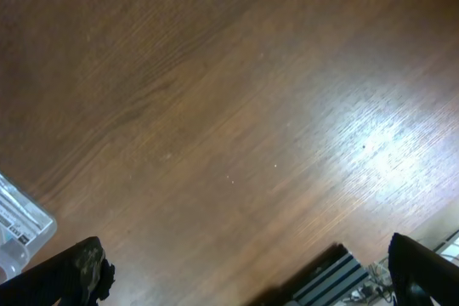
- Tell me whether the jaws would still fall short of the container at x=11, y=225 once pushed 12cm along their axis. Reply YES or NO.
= YES
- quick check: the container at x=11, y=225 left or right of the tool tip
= left
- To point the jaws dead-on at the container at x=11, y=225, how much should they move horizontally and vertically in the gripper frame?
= left by 24.0cm / down by 12.1cm
